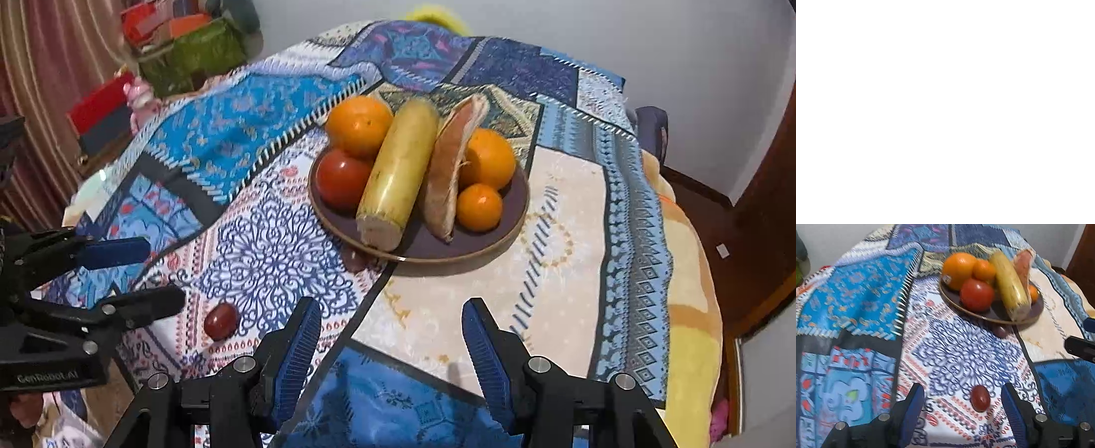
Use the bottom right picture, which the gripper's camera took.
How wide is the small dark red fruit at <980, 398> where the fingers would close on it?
My estimate is 2.1 cm.
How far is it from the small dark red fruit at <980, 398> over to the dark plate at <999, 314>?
Roughly 13.9 cm.
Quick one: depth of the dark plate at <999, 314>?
Roughly 24.0 cm.
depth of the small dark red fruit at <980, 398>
The depth is 15.3 cm.
